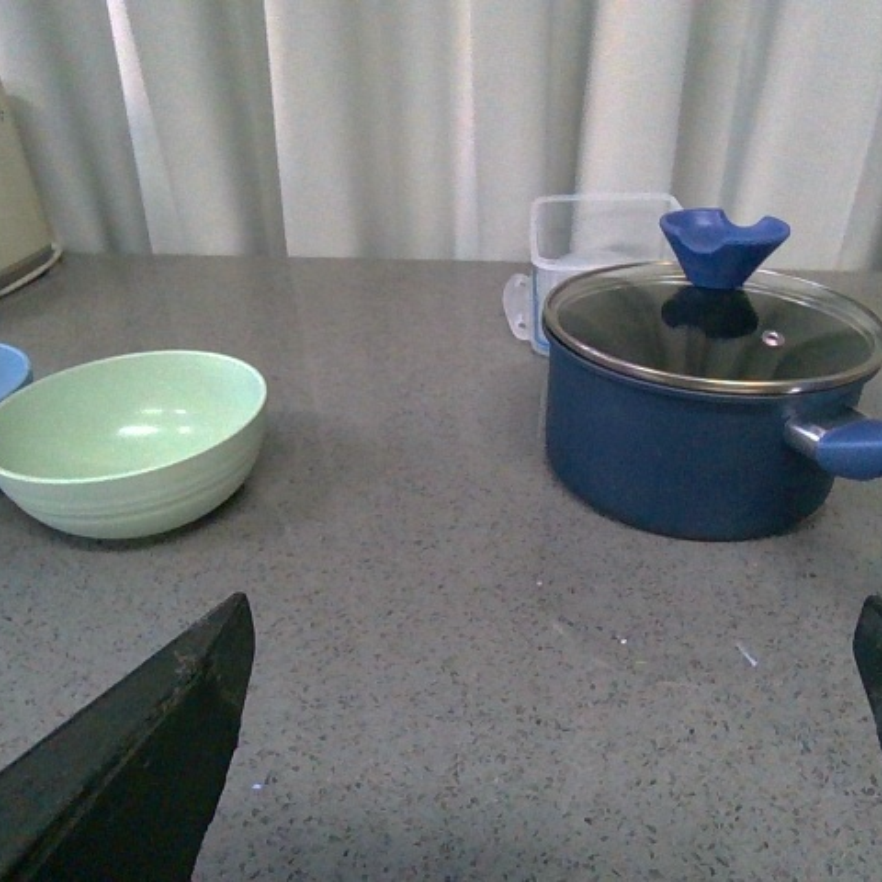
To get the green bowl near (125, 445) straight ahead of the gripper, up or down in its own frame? down
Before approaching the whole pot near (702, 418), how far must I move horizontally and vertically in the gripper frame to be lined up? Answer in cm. right: 8.9cm, then down: 7.9cm
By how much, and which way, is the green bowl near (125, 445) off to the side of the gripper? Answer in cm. left: 21.3cm
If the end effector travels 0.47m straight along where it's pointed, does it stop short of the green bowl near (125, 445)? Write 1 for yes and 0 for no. 0
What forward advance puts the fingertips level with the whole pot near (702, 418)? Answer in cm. approx. 21.0cm
